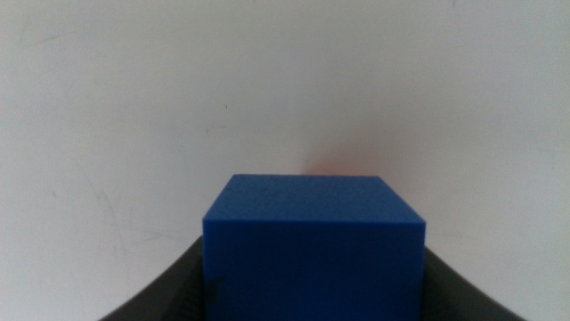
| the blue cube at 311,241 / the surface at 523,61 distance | 204 mm |
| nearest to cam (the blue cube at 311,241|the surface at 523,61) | the blue cube at 311,241 |
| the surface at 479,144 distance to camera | 242 mm |
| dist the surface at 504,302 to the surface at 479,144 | 98 mm |
